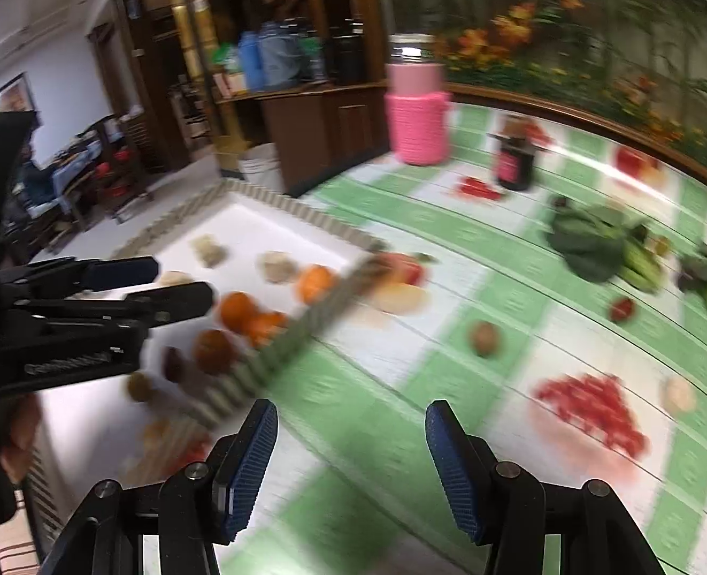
<question>pixel (346, 420) further than 400 millimetres from cam
Return a boolean.</question>
<answer>false</answer>
<question>Tell me: the green tablecloth seen at (367, 424) or pixel (568, 94), which is nearer the camera?</question>
<answer>the green tablecloth seen at (367, 424)</answer>
<question>Would you say pixel (331, 572) or pixel (116, 241) is farther from the camera?</question>
<answer>pixel (116, 241)</answer>
<question>More than 1000 millimetres between the camera and pixel (259, 121)? Return a boolean.</question>
<answer>true</answer>
<question>Camera-to-pixel (225, 402) range? A rough figure will do.</question>
<answer>180 millimetres</answer>
<question>Please report the distance between the lens and pixel (576, 433). A rough figure will do.</question>
<answer>151 millimetres</answer>
<question>Estimate, in the real 3D scene, the distance from pixel (568, 94) to the green tablecloth seen at (367, 424). A rough figure will do.</question>
<answer>1238 millimetres</answer>
